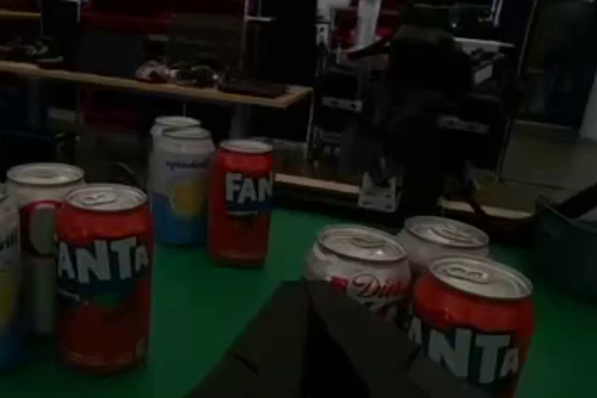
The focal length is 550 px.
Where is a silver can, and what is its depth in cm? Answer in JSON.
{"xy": [43, 182], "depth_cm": 38.7}
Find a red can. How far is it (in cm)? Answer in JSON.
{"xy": [242, 179], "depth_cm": 54.5}
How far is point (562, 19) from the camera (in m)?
4.29
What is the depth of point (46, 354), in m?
0.40
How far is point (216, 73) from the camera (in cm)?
271.1
